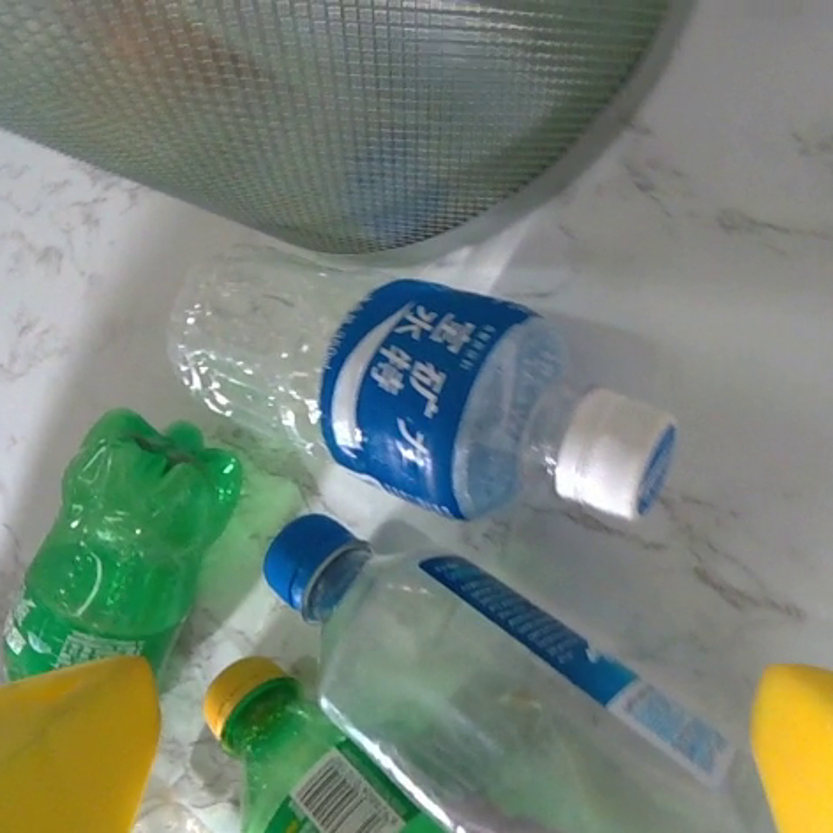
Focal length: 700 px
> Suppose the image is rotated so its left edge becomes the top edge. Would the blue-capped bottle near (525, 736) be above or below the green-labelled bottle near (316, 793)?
below
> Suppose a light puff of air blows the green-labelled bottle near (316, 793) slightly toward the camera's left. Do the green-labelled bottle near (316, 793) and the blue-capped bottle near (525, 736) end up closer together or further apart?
further apart
